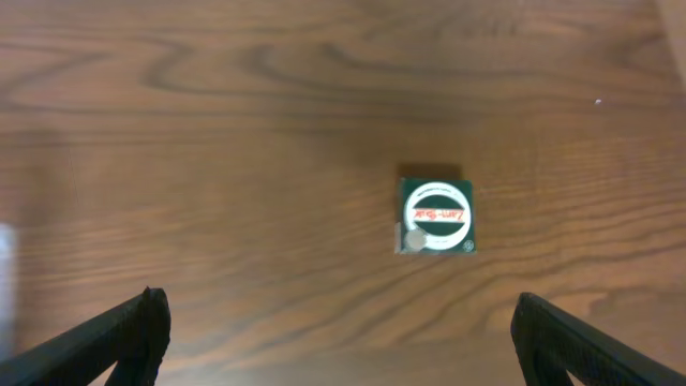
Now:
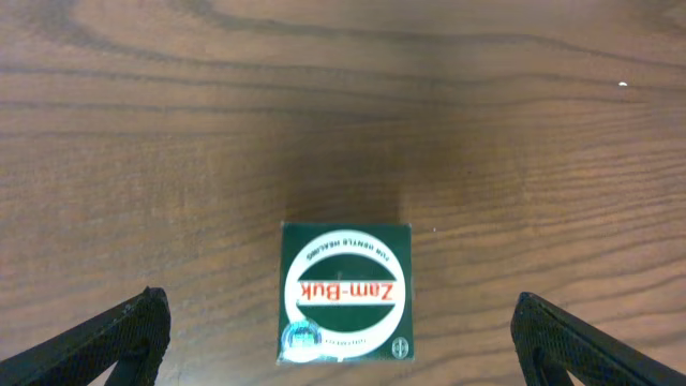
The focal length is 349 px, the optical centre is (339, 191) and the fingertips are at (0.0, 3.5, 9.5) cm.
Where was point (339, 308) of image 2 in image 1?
[435, 223]
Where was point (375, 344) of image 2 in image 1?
[454, 243]
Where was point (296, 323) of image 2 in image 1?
[412, 230]
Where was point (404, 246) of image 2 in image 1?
[469, 192]
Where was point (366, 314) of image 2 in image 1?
[449, 227]
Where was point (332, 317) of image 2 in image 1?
[431, 228]
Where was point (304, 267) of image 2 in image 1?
[416, 201]
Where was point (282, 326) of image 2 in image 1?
[404, 232]
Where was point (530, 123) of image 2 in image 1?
[537, 126]
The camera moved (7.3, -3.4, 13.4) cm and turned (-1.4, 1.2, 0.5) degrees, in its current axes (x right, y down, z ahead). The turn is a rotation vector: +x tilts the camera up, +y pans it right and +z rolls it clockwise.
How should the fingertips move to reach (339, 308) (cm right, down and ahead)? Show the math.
Same point in image 1: (435, 223)
Lens distortion: small
With the camera's turn undone = (435, 223) rotated by (1.4, -1.2, -0.5) degrees = (427, 213)
Disparity in y = 213 - 308 = -95 px
Pixels from centre = 213 - 191 = 22 px
Depth = (focal length × move down - pixels from centre × move ahead) / disparity = (349 × (-3.4) - 22 × 13.4) / (-95) = (-1186.6 - 294.8) / (-95) = -1481.4 / (-95) = 15.6 cm
Right of the camera = (x - centre x) × depth / focal length = (339 - 339) × 15.6 / 349 = 0.0 cm
Down from the camera = (y - centre y) × depth / focal length = (308 - 191) × 15.6 / 349 = 5.2 cm
From the fingertips = (right, down, depth) - fingertips = (0.0, 5.2, 15.6) - (0.0, 3.5, 9.5) = (0.0, 1.7, 6.1) cm
Would the fingertips close on that exact spot? no
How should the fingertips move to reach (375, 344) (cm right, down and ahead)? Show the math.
Same point in image 1: (454, 243)
Lens distortion: small
With the camera's turn undone = (454, 243) rotated by (1.4, -1.2, -0.5) degrees = (446, 233)
Disparity in y = 233 - 344 = -111 px
Pixels from centre = 233 - 191 = 42 px
Depth = (focal length × move down - pixels from centre × move ahead) / disparity = (349 × (-3.4) - 42 × 13.4) / (-111) = (-1186.6 - 562.8) / (-111) = -1749.4 / (-111) = 15.8 cm
Right of the camera = (x - centre x) × depth / focal length = (375 - 339) × 15.8 / 349 = 1.6 cm
Down from the camera = (y - centre y) × depth / focal length = (344 - 191) × 15.8 / 349 = 6.9 cm
From the fingertips = (right, down, depth) - fingertips = (1.6, 6.9, 15.8) - (0.0, 3.5, 9.5) = (1.6, 3.4, 6.3) cm
Would the fingertips close on that exact spot? no
